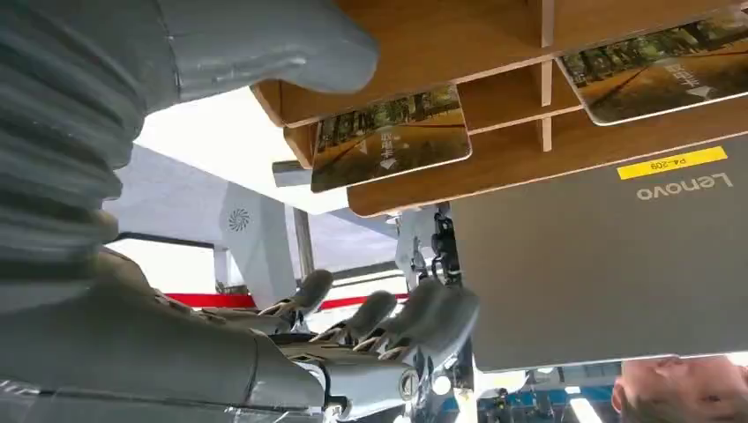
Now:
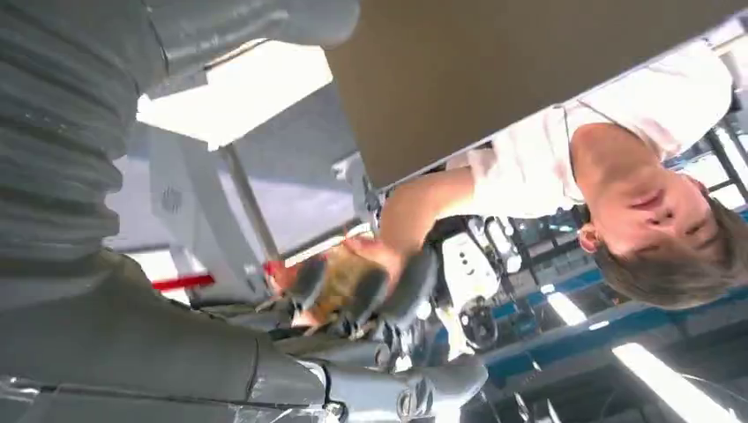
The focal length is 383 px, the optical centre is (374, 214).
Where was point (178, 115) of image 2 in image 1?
[290, 192]
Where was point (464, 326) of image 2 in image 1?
[479, 411]
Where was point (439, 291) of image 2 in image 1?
[463, 369]
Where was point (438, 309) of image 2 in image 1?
[457, 390]
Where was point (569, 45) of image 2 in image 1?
[696, 294]
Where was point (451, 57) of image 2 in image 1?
[573, 262]
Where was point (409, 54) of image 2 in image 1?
[533, 243]
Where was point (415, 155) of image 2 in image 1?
[521, 349]
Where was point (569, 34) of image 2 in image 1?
[697, 283]
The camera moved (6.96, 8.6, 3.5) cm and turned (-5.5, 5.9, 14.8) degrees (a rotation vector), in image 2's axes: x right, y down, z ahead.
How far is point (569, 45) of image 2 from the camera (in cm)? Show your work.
In image 1: (696, 294)
Lens distortion: small
Corrected for the turn = (696, 294) rotated by (5.5, -5.9, -14.8) degrees = (637, 179)
Disparity in y = 179 - 45 = 134 px
Pixels from centre = 179 - 214 = -35 px
Depth = (focal length * move down - pixels from centre * move ahead) / disparity = (383 * 8.6 - (-35) * 3.5) / 134 = (3293.8 - (-122.5)) / 134 = 3416.3 / 134 = 25.5 cm
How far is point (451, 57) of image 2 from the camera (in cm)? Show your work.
In image 1: (573, 262)
Lens distortion: small
Corrected for the turn = (573, 262) rotated by (5.5, -5.9, -14.8) degrees = (526, 179)
Disparity in y = 179 - 57 = 122 px
Pixels from centre = 179 - 214 = -35 px
Depth = (focal length * move down - pixels from centre * move ahead) / disparity = (383 * 8.6 - (-35) * 3.5) / 122 = (3293.8 - (-122.5)) / 122 = 3416.3 / 122 = 28.0 cm
